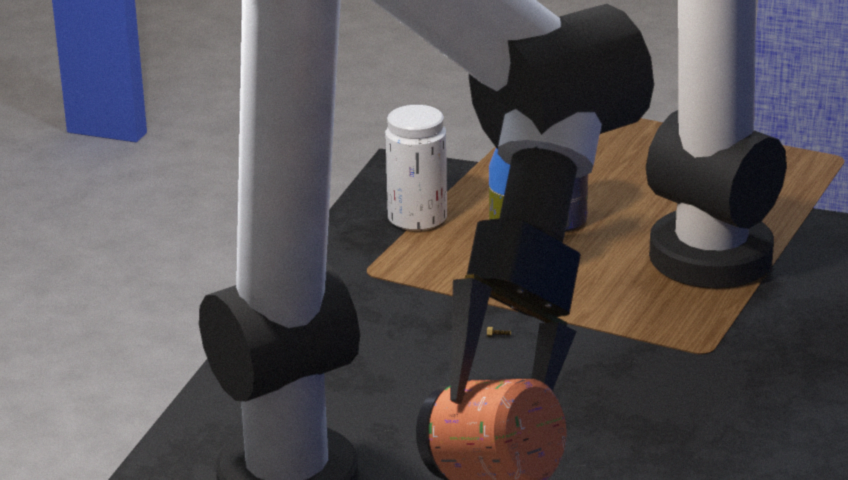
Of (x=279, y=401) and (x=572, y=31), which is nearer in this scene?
(x=572, y=31)

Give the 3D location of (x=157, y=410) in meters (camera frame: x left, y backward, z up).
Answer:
(0.425, -3.170, -0.272)

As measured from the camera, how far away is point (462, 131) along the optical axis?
159.61 inches

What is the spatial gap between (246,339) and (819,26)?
6.330 feet

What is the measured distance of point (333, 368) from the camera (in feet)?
6.022

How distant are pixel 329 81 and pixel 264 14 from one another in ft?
0.291

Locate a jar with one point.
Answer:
[492, 431]

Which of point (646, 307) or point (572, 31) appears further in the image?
point (646, 307)

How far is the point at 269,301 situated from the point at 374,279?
1.686 feet

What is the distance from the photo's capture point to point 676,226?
2.270 m

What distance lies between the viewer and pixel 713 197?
2179 mm

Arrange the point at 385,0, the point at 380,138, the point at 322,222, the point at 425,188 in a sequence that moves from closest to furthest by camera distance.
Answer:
1. the point at 385,0
2. the point at 322,222
3. the point at 425,188
4. the point at 380,138

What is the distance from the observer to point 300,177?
1682mm

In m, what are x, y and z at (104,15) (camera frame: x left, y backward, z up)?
(0.629, -3.910, 0.442)

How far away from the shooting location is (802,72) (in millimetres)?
3481

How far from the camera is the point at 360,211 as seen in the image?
2412mm

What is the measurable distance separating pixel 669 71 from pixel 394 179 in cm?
206.8

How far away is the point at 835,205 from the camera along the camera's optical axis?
3579 millimetres
